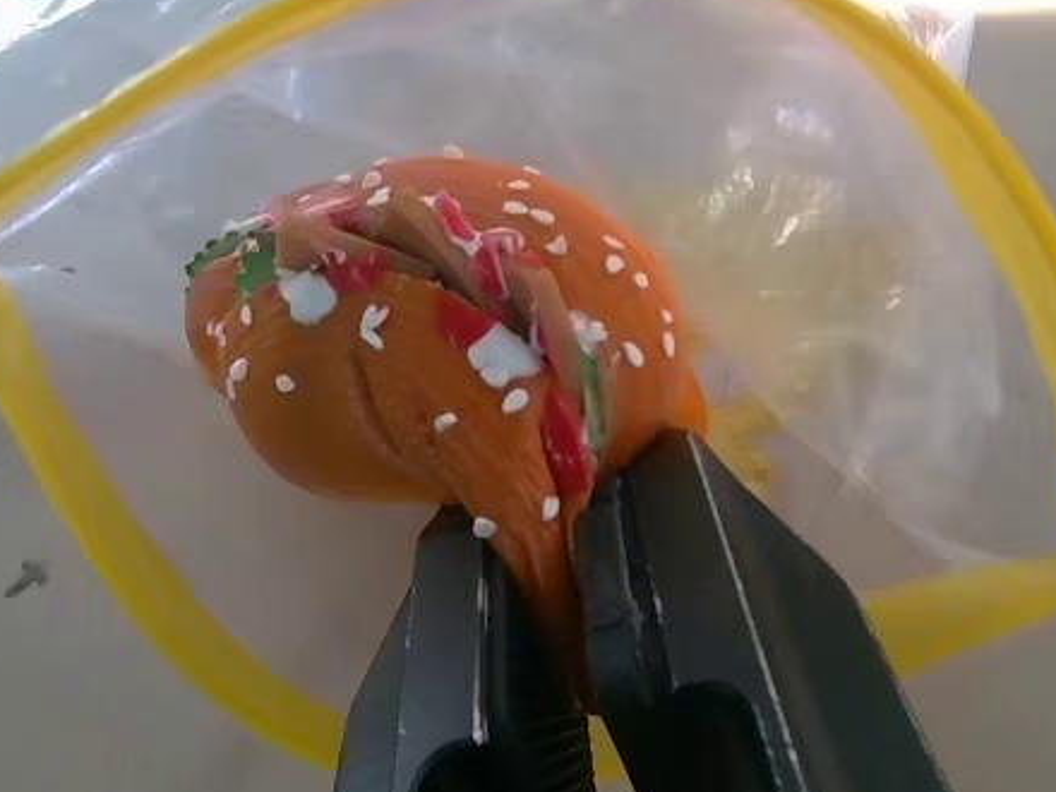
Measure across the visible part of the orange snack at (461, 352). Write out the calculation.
Real size ≈ 3.7 cm
Endpoints: (364, 498), (571, 190)
Size in pixels = √((571 - 364)² + (498 - 190)²) = 371 px
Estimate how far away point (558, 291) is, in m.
0.084
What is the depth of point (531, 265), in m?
0.085
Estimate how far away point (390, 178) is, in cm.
10.0
